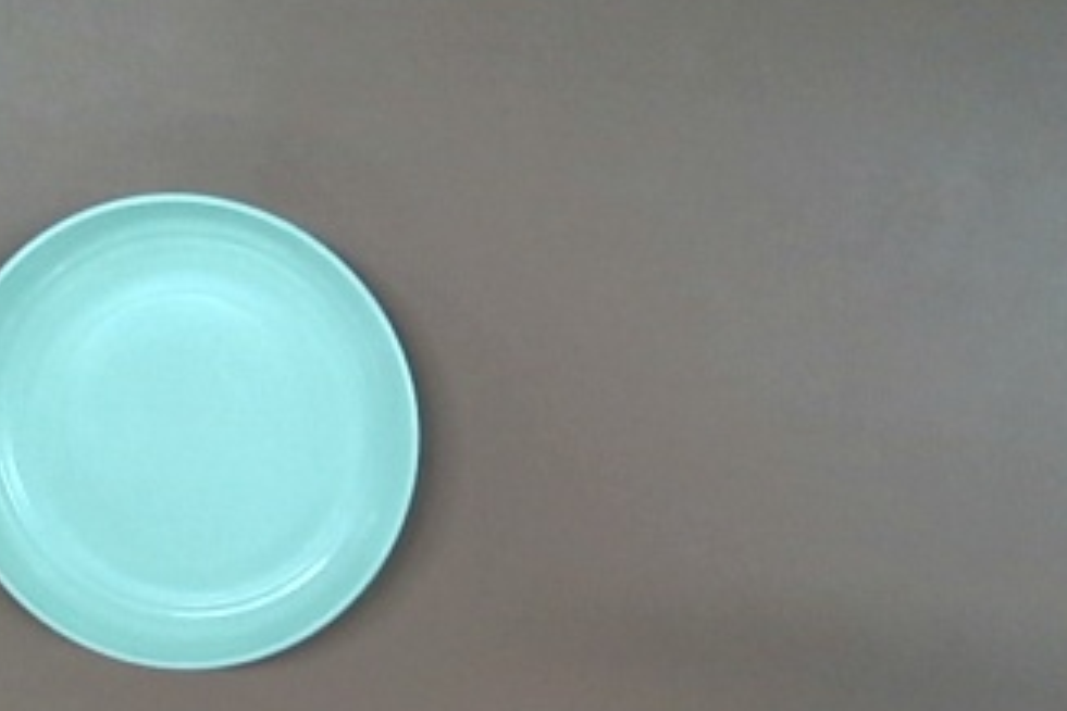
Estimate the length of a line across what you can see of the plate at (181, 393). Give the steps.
True size ≈ 19.9 cm
Opposite edges: (181, 197), (181, 666)
Size in the image = 666 - 197 = 469 px
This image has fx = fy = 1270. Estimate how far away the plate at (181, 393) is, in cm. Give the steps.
Depth = focal length * true size / size in the image = 1270 * 19.9 / 469 = 53.9 cm
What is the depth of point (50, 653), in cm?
57.2
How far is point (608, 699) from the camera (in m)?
0.574
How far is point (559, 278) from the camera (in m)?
0.538
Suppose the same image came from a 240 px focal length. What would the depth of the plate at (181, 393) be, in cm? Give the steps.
Depth = focal length * true size / size in the image = 240 * 19.9 / 469 = 10.2 cm
